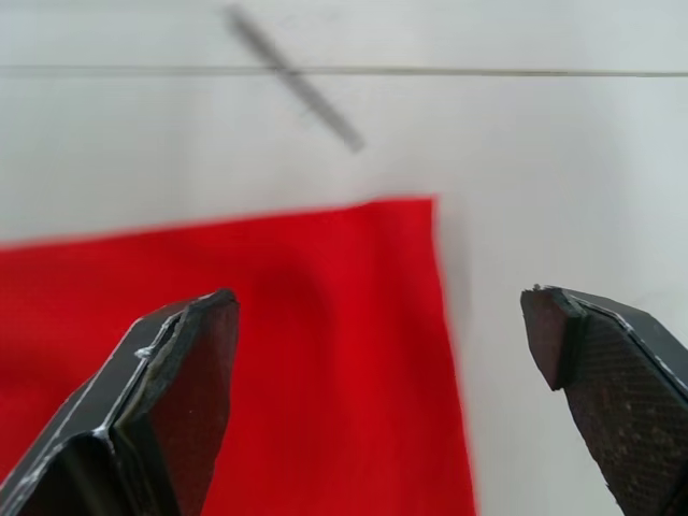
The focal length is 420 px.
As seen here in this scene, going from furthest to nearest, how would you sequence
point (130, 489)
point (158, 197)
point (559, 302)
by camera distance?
point (158, 197) → point (559, 302) → point (130, 489)

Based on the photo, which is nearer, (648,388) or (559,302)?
(648,388)

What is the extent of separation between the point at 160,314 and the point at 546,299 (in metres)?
0.077

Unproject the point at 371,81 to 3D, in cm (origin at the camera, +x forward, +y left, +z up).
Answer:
(13.9, -0.9, 5.8)

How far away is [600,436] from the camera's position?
7.4 cm

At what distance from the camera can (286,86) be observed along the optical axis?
0.136m

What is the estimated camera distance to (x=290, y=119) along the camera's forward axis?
0.133m

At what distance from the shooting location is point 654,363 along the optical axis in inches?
2.41

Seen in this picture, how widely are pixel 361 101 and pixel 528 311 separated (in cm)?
8.4

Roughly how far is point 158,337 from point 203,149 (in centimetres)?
7.7

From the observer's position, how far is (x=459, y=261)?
0.127 meters

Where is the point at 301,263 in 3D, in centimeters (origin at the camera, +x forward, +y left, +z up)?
(11.8, 1.2, -0.2)

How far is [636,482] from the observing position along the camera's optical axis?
6.4cm

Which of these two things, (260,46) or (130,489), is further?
(260,46)

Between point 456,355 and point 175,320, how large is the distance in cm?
7.8

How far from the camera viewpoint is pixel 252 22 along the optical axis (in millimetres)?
139

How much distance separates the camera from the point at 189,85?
0.134m

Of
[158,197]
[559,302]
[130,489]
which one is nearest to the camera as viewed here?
[130,489]

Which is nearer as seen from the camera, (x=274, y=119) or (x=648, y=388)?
(x=648, y=388)

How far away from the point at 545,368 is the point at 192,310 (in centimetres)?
7.2

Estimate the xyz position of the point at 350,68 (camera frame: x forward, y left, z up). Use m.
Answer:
(0.140, -0.003, 0.063)

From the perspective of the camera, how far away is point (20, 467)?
1.99 inches

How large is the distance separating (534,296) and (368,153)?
67 mm
